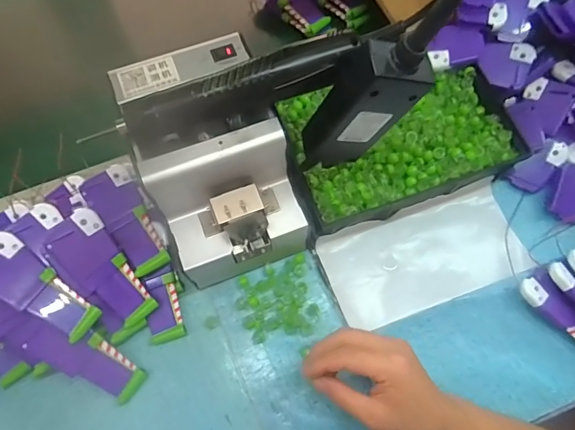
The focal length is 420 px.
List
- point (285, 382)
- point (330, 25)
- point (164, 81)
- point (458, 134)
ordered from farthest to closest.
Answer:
point (330, 25)
point (458, 134)
point (285, 382)
point (164, 81)

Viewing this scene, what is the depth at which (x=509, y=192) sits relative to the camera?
1.604ft

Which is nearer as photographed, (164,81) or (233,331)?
(164,81)

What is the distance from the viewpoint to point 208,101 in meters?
0.334

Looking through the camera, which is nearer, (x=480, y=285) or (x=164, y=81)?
(x=164, y=81)

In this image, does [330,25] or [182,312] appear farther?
[330,25]

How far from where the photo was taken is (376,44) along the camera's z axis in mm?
278

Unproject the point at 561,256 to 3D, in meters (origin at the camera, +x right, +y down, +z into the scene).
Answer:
(0.287, 0.044, 0.437)

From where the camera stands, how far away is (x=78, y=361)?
1.280 ft

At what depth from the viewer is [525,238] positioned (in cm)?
47.2

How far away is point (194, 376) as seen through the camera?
1.365 ft

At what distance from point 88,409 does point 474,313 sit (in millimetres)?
405

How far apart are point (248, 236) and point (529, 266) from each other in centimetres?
30.6

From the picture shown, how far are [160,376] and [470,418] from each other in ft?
0.950

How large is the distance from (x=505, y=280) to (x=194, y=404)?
1.156 ft

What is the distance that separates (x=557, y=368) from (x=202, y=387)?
367mm

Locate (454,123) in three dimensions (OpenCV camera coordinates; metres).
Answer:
(0.183, -0.099, 0.464)

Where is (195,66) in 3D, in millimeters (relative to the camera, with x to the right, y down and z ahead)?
(-81, -130, 377)

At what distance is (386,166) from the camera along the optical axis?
1.477 feet

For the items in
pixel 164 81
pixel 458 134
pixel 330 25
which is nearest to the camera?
pixel 164 81

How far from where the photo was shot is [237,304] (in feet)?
1.426

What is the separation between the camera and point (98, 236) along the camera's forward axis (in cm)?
40.6

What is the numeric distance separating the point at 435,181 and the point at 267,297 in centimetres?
21.6
